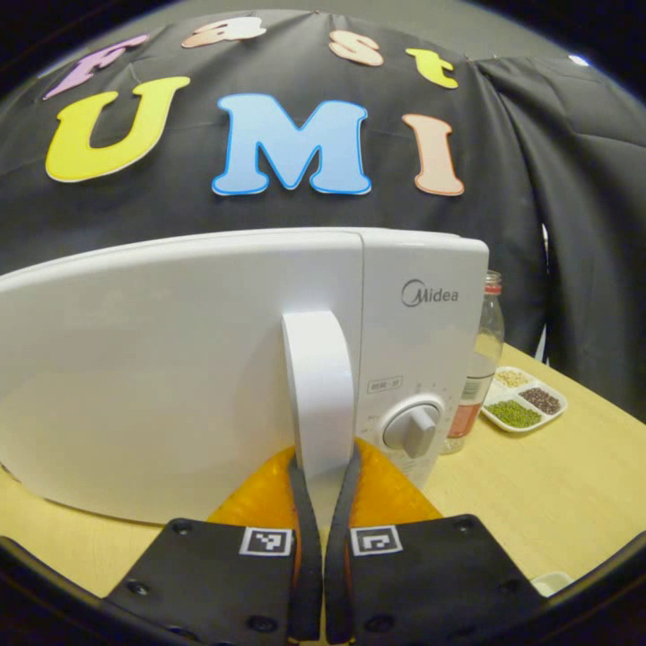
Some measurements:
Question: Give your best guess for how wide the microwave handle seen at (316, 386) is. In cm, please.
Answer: Approximately 2.2 centimeters.

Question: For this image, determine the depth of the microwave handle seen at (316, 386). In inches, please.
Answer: Maybe 3.9 inches.

